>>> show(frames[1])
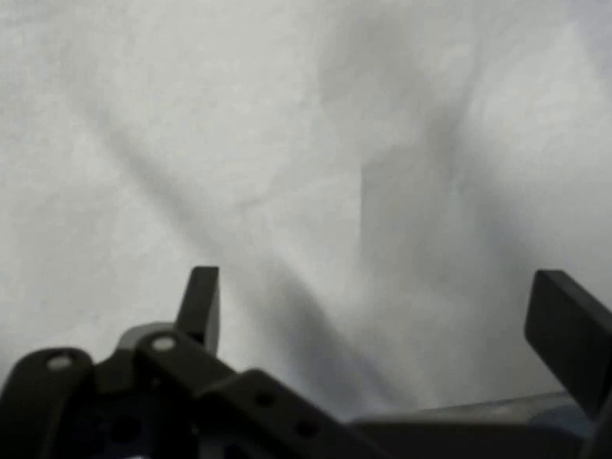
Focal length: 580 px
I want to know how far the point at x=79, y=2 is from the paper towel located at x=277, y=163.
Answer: 7.6 centimeters.
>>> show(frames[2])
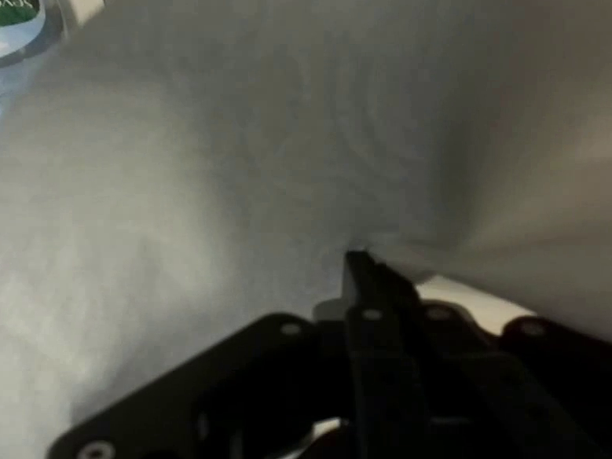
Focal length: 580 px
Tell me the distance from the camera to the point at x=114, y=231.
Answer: 16.9 centimeters.
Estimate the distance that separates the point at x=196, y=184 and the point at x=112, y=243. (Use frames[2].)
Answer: 3.1 centimeters.
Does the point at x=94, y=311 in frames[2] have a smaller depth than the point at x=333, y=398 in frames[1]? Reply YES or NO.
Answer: YES.
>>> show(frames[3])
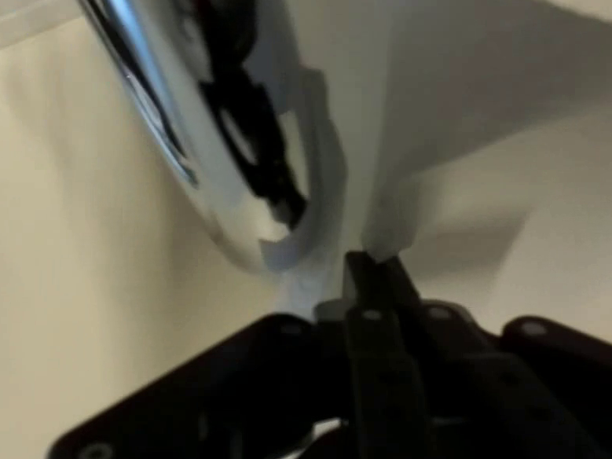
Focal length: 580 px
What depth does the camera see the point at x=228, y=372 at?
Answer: 10.4 centimeters.
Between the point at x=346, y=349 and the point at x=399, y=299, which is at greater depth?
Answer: The point at x=399, y=299.
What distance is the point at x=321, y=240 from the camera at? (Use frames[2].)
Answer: 17.2 centimeters.
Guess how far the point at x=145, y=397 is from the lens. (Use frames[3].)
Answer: 9.6 centimeters.
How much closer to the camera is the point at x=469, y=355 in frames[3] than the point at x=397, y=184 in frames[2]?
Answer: 6.1 centimeters.
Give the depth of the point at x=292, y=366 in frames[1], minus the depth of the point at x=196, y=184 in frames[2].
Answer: 5.4 centimeters.
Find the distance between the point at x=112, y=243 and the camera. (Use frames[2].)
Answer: 17.0 centimeters.
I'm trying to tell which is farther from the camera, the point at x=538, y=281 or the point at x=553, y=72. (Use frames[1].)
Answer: The point at x=553, y=72.
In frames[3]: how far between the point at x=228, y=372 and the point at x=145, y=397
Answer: 1.5 centimeters.
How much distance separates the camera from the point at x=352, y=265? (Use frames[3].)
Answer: 15.9 centimeters.
